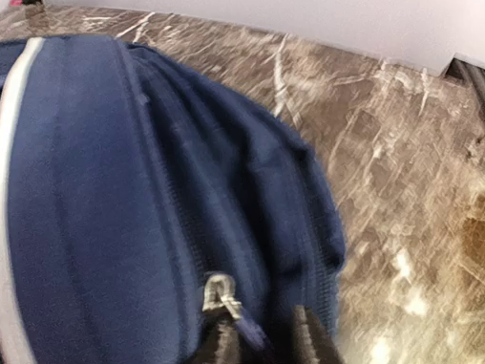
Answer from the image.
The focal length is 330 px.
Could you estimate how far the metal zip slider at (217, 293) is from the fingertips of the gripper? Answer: 1.8 cm
